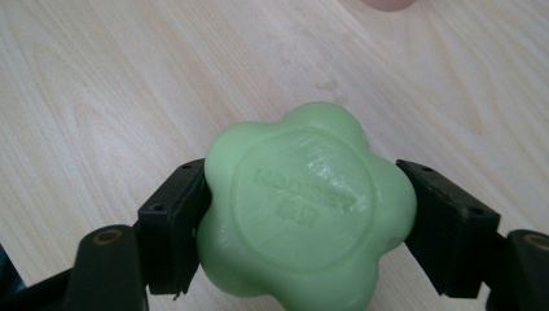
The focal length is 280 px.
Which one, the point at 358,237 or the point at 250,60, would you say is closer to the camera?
the point at 358,237

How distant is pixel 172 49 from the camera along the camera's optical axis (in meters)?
0.160

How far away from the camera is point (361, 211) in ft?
0.224

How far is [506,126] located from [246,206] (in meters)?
0.164

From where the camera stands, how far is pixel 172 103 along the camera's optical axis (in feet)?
0.513

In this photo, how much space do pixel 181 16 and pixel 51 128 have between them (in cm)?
9.6

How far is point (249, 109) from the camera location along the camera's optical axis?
156mm

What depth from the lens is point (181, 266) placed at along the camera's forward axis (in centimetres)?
7.1

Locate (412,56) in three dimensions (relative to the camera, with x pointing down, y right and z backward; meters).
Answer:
(-0.056, 0.079, -0.159)

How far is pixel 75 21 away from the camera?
162 mm

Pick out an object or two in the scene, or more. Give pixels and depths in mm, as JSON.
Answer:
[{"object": "green flower-shaped soap", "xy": [304, 206], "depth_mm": 69}]

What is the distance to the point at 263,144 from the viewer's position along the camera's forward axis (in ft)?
0.243

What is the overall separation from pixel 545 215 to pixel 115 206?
0.229 m

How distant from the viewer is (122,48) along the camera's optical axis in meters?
0.160

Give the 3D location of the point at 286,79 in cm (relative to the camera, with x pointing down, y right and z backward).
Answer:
(-4.2, 0.7, -15.8)

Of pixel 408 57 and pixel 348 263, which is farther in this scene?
pixel 408 57

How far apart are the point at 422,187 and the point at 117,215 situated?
0.474ft
